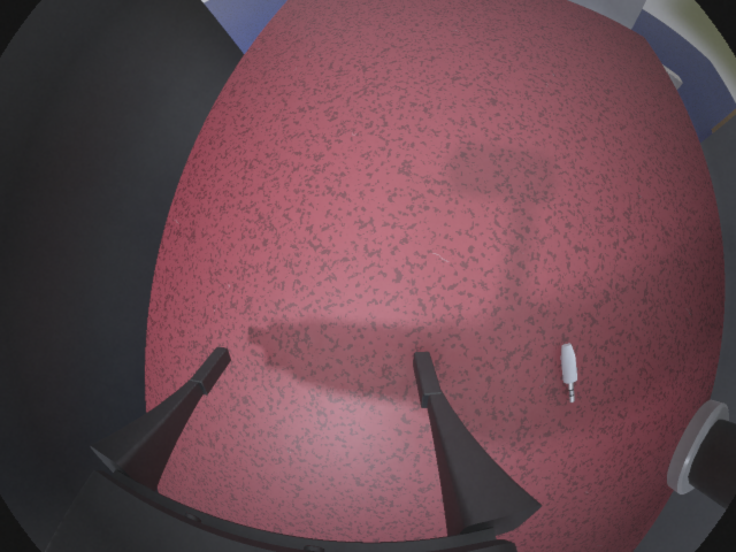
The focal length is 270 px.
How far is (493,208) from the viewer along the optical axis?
0.137 meters

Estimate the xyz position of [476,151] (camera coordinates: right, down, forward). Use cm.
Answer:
(6.7, -7.7, 14.2)

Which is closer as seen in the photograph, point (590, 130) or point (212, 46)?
point (590, 130)

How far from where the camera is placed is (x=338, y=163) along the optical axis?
16.0 centimetres

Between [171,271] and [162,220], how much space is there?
10.00 inches

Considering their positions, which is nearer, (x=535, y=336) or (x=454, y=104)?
(x=535, y=336)

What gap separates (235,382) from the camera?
0.156 meters

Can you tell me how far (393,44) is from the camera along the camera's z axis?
16.7 cm

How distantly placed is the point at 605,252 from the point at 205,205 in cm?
28.7

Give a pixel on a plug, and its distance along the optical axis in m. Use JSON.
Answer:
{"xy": [568, 368], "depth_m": 0.110}

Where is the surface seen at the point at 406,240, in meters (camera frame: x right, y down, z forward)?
(0.021, -0.019, 0.145)

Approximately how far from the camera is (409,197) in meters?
0.147

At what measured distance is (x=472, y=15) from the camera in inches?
6.21

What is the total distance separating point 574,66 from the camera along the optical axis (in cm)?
13.2

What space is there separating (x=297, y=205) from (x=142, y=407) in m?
0.481

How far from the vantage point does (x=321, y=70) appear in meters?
0.177

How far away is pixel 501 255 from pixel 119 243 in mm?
459
